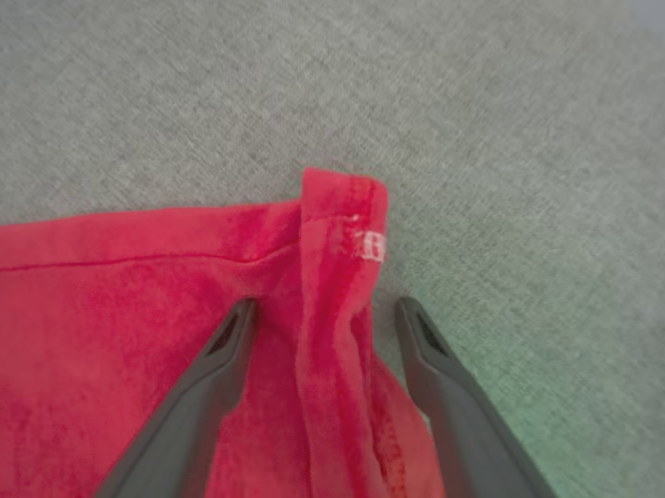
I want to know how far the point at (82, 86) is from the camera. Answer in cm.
around 10.2 cm
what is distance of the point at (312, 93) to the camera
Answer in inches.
around 4.1 in
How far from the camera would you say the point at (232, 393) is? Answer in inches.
around 3.1 in
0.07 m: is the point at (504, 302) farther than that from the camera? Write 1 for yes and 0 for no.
1
